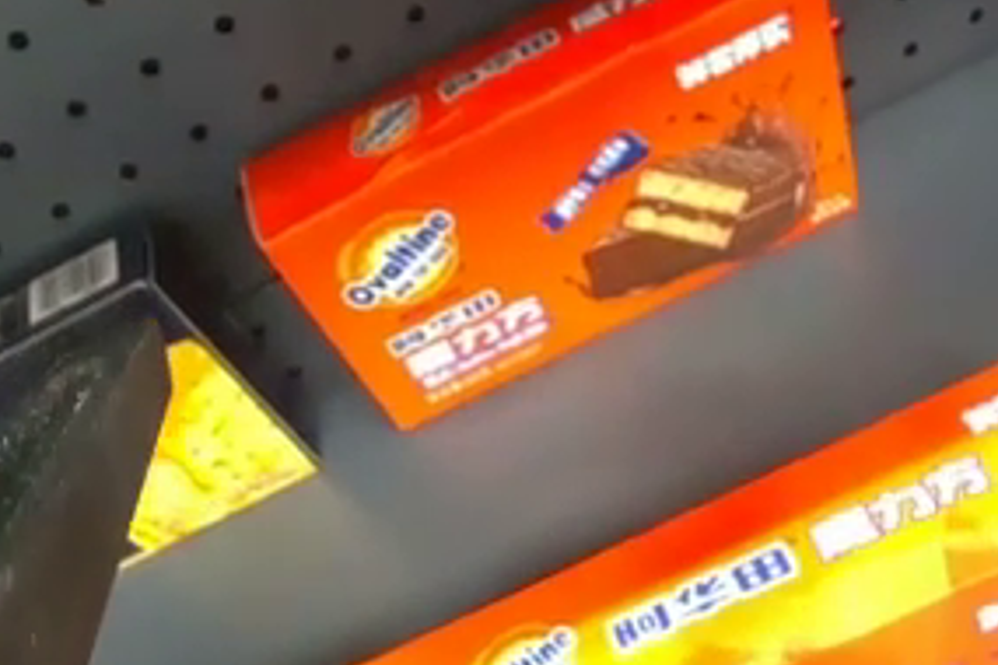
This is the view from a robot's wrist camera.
the orange box seen at (597, 159) camera range = 34.0 centimeters
required jaw opening for the orange box seen at (597, 159) = 10.4 centimeters
the orange box seen at (597, 159) actual length = 17.2 centimeters
